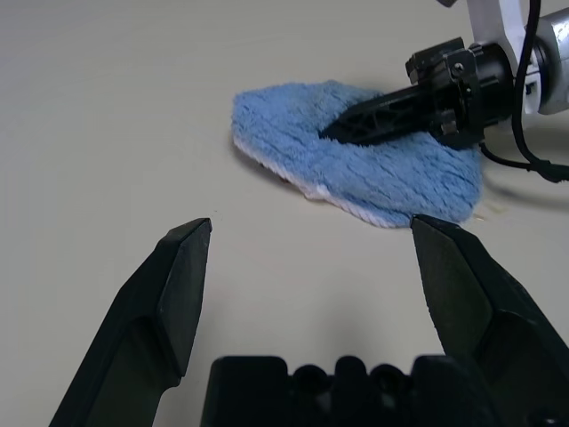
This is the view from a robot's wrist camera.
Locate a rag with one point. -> (355, 173)
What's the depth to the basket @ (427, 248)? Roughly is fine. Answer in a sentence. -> The camera can't see the basket from here.
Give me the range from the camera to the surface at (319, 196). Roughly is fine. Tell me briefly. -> Looks like 25 centimetres.
